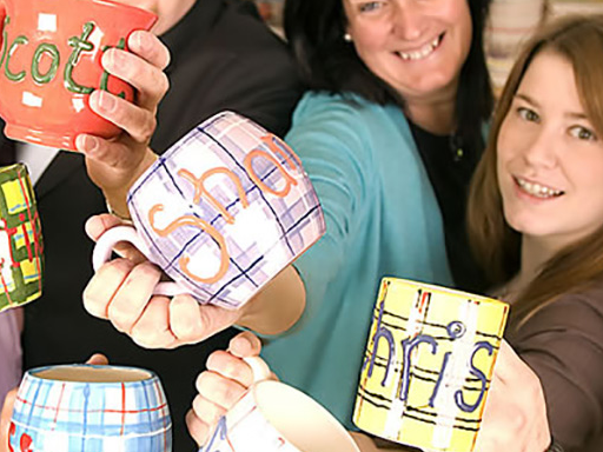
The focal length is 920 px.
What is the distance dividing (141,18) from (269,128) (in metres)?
0.43

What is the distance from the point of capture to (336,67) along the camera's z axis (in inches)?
48.3

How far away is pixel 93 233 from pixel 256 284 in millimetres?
138

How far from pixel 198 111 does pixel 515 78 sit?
401 mm

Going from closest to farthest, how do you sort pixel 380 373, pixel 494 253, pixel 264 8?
1. pixel 380 373
2. pixel 494 253
3. pixel 264 8

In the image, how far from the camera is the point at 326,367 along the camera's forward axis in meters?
1.15

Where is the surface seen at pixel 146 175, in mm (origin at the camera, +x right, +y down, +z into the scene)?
(-114, -37, 673)

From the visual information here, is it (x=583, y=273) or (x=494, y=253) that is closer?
(x=583, y=273)

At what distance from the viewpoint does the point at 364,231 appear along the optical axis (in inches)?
44.6

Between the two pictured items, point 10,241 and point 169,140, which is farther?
point 169,140

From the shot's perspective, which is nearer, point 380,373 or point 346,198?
point 380,373

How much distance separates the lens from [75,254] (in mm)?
1180

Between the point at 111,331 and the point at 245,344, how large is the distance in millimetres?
482

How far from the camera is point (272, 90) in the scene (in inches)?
47.2

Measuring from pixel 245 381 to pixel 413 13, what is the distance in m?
0.61

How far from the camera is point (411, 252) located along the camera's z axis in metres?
1.16

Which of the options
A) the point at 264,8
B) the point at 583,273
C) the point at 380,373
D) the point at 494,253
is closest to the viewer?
the point at 380,373

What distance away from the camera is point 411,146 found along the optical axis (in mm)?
1205

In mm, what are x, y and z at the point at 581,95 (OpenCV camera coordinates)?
(319, -149, 1061)

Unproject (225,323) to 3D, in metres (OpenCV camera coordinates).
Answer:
(-0.06, 0.08, 0.74)

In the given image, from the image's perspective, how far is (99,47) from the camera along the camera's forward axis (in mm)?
737

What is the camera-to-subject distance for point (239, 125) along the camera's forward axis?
697 millimetres

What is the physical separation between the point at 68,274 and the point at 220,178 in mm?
581
